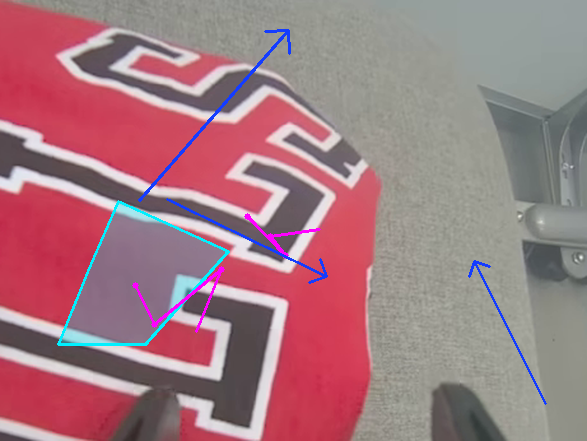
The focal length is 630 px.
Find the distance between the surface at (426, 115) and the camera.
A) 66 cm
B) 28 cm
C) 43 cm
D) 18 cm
B
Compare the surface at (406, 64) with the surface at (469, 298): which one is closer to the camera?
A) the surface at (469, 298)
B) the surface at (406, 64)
A
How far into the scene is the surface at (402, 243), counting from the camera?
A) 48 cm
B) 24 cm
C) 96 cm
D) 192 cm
B
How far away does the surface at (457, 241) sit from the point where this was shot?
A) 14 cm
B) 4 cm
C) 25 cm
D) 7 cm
C
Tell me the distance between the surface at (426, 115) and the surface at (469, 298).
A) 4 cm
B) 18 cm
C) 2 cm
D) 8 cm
D
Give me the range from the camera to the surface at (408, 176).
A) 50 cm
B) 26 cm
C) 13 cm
B
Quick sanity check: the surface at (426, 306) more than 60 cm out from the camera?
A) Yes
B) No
B
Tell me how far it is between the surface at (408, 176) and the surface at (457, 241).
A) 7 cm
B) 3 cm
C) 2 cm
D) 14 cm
B
